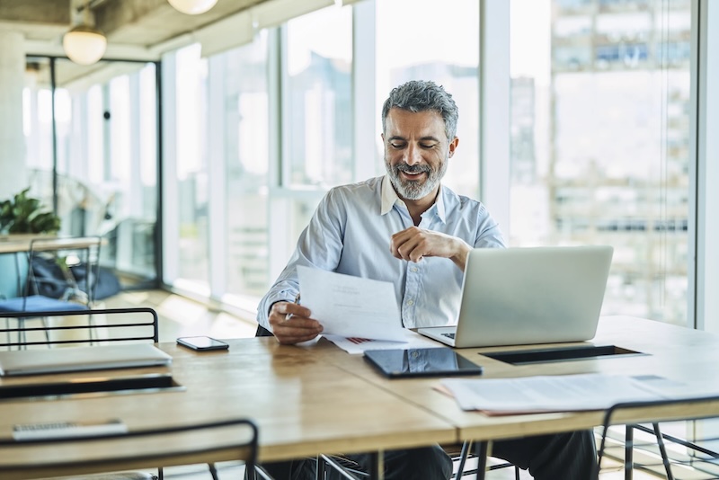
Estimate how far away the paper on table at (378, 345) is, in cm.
208.2
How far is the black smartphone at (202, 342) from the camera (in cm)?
207.2
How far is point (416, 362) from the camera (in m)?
1.82
